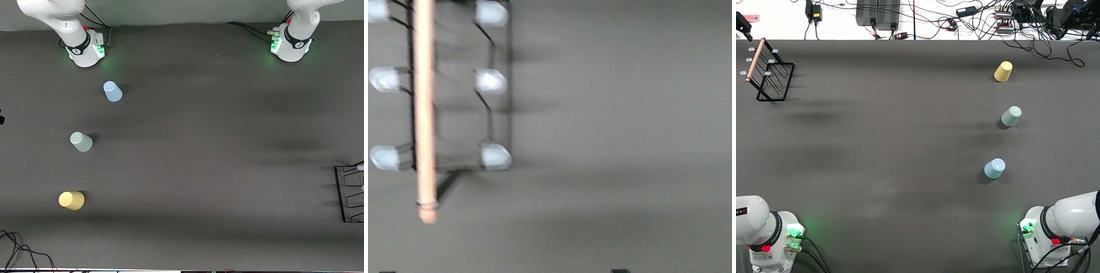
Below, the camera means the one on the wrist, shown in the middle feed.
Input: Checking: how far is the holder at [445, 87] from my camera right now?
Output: 48.8 centimeters
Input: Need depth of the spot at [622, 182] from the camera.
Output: 51.9 centimeters
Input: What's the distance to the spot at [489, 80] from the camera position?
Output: 34.8 centimeters
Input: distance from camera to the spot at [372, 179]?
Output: 49.1 centimeters
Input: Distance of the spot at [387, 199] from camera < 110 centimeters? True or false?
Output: true
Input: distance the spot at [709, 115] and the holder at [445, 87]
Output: 36.5 centimeters
